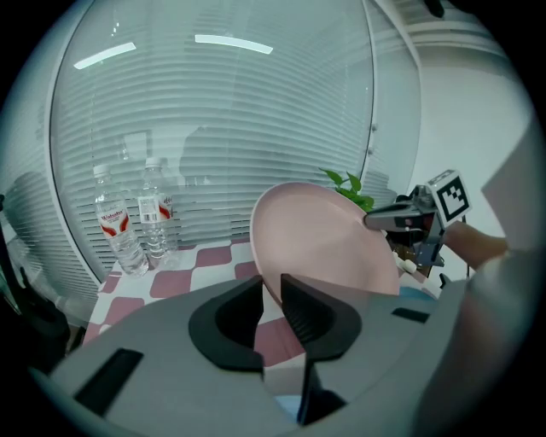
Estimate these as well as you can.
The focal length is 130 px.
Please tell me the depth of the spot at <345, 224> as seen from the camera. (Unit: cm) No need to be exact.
20 cm
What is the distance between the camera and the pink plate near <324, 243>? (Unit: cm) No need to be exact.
17 cm
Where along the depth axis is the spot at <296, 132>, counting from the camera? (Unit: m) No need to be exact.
0.33 m
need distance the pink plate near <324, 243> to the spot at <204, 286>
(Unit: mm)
233 mm
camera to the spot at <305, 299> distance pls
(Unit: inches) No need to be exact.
3 in
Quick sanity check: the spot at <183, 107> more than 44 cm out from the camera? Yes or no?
no
